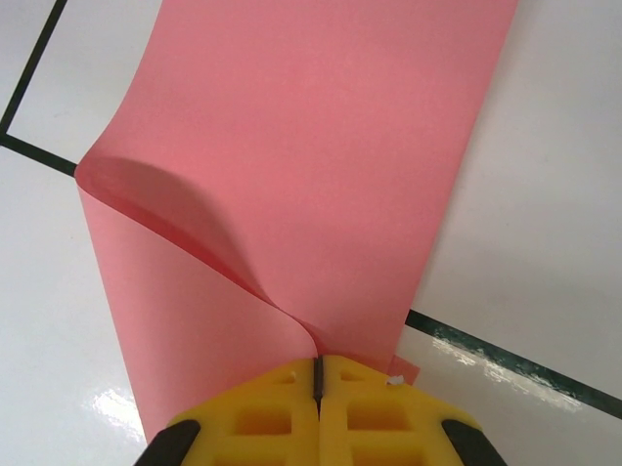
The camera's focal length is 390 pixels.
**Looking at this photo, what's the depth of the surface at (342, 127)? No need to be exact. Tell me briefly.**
Depth: 102 millimetres.

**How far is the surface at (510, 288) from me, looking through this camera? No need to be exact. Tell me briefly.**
92 millimetres or so.

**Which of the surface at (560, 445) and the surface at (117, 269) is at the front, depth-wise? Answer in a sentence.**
The surface at (560, 445) is closer.

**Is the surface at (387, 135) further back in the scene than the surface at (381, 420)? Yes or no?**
Yes.

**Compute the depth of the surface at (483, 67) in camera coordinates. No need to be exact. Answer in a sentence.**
I'd say 98 millimetres.

